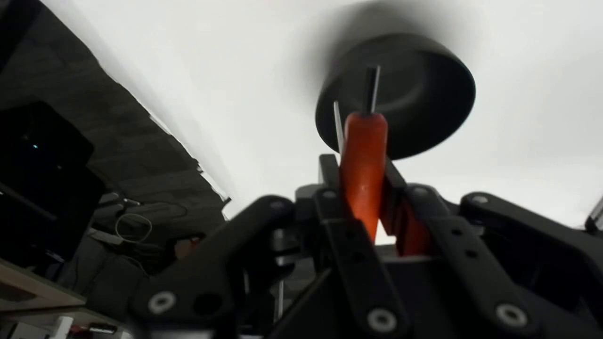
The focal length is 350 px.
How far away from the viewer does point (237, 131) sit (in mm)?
477

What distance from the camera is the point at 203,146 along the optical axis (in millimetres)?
500

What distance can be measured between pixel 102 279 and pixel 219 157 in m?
2.148

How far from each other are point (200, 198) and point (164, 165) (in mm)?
319

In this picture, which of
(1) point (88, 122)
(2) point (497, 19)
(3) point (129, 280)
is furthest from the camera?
(3) point (129, 280)

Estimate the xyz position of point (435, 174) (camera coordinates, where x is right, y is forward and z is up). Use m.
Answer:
(0.204, 0.530, -0.005)

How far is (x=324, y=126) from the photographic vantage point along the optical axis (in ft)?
1.243

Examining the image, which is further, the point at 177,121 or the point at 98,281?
the point at 98,281

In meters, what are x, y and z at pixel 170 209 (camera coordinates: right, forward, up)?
(-0.847, 2.214, -0.246)

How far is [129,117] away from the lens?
5.409ft

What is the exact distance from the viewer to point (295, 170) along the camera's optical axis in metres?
0.531

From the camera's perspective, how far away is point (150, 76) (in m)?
0.415

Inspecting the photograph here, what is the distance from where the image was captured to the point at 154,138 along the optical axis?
1.744 meters

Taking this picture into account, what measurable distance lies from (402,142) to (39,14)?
1534 millimetres

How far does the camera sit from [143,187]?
205.1 cm

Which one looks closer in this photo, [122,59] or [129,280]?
[122,59]

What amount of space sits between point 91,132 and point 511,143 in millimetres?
1859
